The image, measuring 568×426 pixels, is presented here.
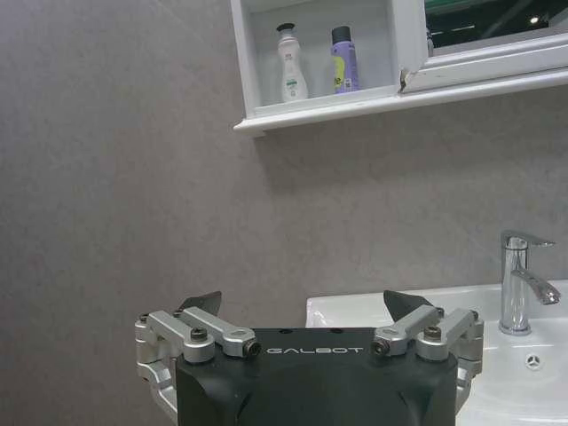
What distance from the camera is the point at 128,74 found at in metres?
0.780

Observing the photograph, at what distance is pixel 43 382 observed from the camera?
0.940m

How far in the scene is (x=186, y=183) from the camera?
0.791 metres

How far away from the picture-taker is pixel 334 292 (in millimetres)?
766

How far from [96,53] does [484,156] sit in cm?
86.0

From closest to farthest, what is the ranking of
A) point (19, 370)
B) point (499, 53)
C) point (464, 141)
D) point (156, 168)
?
1. point (499, 53)
2. point (464, 141)
3. point (156, 168)
4. point (19, 370)

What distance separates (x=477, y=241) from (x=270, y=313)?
18.32 inches

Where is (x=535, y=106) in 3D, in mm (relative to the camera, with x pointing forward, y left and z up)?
(650, -470, 209)

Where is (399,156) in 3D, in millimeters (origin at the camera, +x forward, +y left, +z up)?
(703, -231, 122)

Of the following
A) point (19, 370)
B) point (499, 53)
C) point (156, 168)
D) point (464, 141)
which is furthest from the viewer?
point (19, 370)

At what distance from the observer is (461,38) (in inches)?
23.88

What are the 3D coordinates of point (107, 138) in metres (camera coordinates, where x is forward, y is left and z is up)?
(0.809, 0.412, 0.185)

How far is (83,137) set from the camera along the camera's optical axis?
32.24 inches

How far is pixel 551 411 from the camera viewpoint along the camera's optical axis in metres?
0.566

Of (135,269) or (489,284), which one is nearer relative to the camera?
(489,284)

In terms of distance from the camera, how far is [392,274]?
0.740 m

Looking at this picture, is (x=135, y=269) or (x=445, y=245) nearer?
(x=445, y=245)

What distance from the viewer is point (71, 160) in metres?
0.833

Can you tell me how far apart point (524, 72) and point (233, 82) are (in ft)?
1.731

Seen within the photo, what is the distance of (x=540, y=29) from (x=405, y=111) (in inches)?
9.66

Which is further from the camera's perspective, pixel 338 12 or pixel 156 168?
pixel 156 168

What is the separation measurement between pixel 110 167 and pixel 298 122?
0.483 m

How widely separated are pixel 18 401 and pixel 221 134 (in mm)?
941
